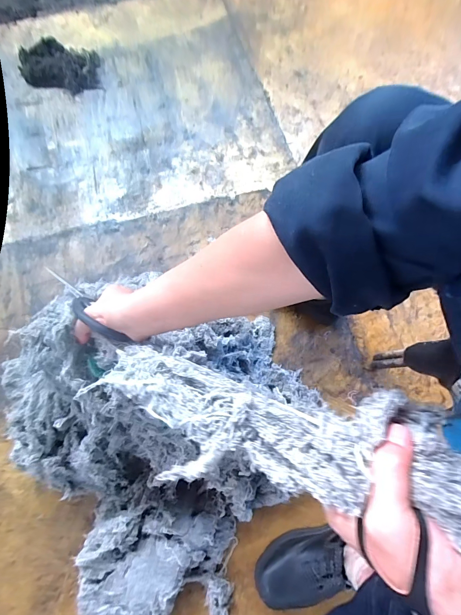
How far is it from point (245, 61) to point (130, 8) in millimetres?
570

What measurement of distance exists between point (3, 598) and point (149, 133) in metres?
1.167

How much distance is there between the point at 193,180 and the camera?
919 millimetres

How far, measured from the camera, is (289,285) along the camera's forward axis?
0.847ft

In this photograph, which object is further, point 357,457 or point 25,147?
point 25,147

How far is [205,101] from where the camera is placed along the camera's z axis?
1.067 metres

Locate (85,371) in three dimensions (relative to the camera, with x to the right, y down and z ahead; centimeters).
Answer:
(-19.2, 8.5, 42.5)

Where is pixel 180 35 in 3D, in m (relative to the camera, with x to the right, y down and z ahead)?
(-0.190, -1.035, 1.220)

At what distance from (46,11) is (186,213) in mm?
1175

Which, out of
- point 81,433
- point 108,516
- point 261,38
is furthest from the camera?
point 261,38

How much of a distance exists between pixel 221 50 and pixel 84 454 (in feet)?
4.378

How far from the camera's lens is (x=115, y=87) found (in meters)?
1.103

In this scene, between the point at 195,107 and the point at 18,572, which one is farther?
the point at 195,107

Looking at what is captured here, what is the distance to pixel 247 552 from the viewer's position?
61.9cm

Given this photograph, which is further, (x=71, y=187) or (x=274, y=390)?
(x=71, y=187)

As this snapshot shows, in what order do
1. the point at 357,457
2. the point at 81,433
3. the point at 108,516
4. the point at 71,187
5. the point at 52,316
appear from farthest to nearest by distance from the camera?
1. the point at 71,187
2. the point at 108,516
3. the point at 81,433
4. the point at 52,316
5. the point at 357,457

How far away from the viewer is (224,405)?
0.276 metres

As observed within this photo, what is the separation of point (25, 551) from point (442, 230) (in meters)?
0.843

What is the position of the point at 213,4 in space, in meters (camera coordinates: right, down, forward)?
(-0.067, -1.202, 1.275)

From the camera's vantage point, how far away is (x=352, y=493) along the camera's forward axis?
7.83 inches

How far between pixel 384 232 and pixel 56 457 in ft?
1.853

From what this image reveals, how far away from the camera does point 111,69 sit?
113.0cm

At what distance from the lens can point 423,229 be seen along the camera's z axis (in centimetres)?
17.3
